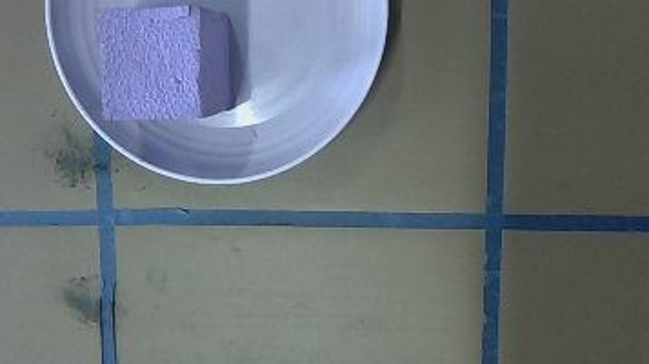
### How wide is the purple block where the fingers would close on it?
approx. 7.3 centimetres

